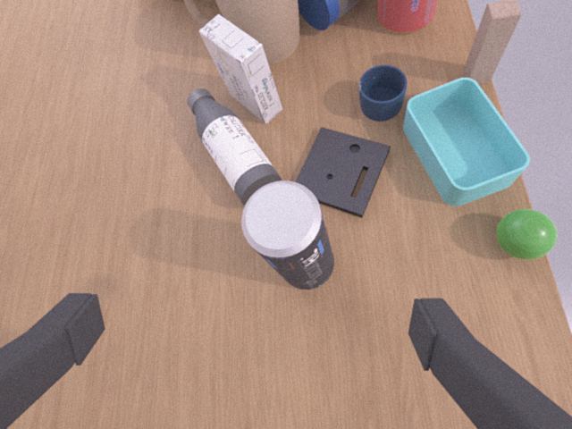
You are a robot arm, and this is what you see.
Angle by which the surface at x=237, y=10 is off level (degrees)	87°
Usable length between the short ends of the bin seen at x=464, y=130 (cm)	10.4cm
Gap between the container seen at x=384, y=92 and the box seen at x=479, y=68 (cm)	6.7cm
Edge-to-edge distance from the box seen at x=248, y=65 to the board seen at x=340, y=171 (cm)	5.7cm
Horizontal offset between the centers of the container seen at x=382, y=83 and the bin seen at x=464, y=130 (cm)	9.5cm
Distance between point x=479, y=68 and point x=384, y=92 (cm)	9.4cm
